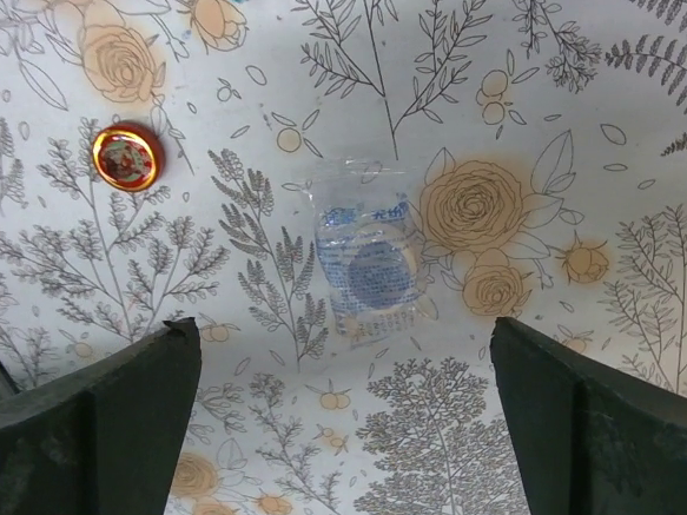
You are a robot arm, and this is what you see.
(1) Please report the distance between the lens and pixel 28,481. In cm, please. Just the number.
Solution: 7.0
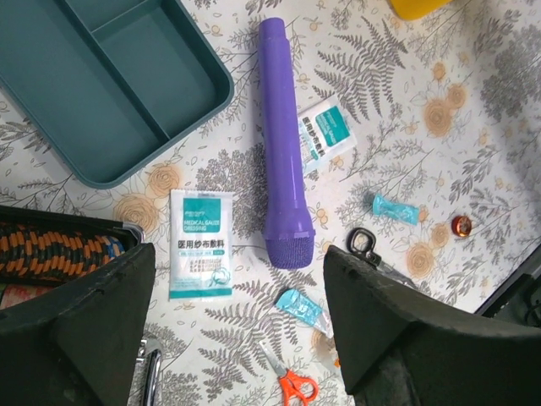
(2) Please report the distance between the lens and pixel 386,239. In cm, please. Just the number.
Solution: 42.3
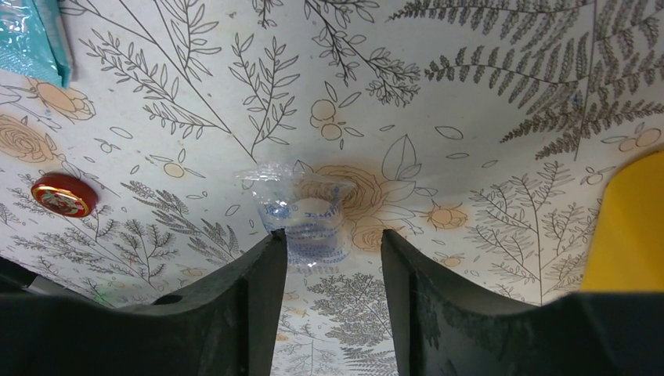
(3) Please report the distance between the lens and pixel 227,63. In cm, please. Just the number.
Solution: 11.3
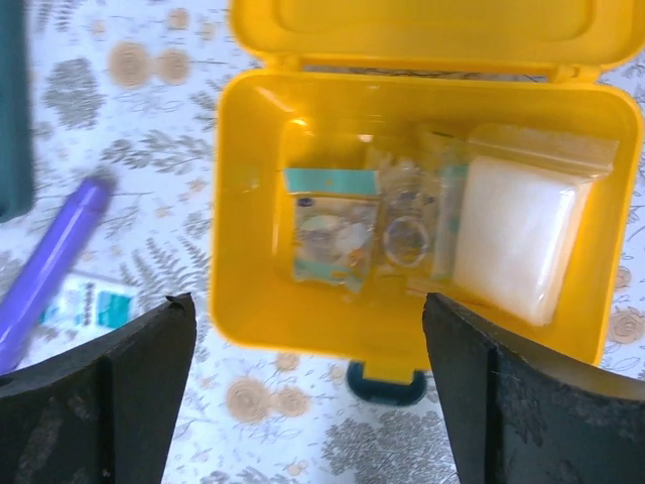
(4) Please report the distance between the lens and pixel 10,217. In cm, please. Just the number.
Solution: 37.9
